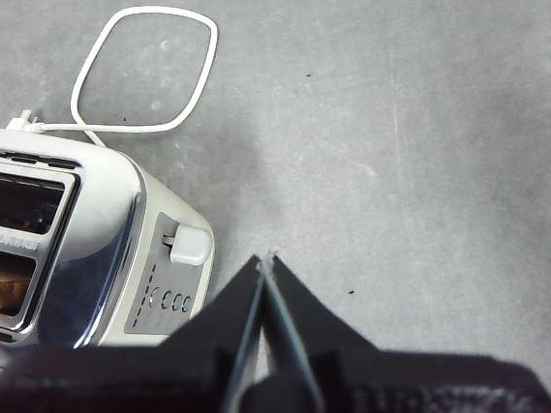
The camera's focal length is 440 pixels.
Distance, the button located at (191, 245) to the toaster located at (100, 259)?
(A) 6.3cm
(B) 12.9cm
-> A
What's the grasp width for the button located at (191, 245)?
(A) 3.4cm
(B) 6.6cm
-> A
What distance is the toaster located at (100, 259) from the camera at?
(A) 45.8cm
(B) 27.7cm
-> B
